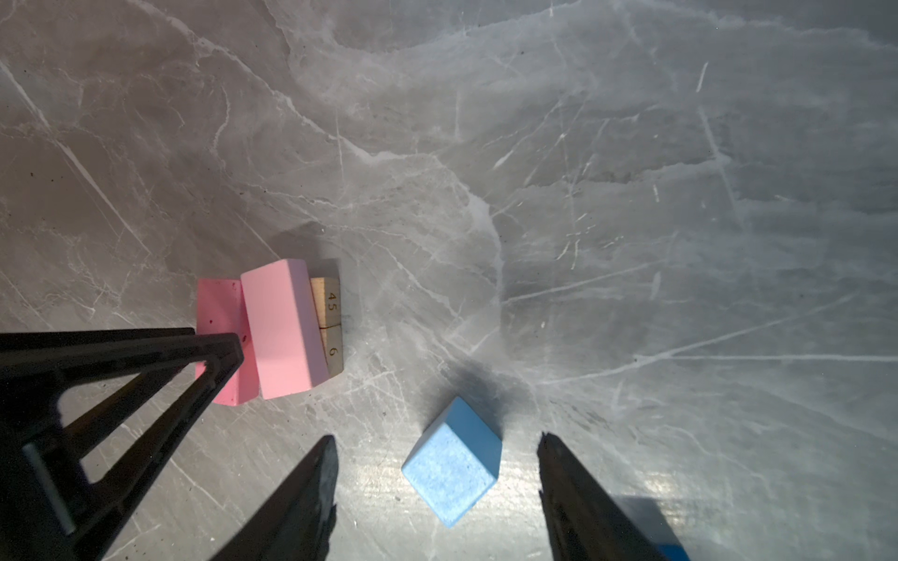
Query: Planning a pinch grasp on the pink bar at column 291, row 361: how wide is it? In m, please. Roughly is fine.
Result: 0.03
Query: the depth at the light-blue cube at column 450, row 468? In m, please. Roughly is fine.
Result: 0.13
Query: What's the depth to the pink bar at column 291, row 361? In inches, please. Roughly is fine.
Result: 6
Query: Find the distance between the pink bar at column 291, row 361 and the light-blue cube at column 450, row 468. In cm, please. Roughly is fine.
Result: 9
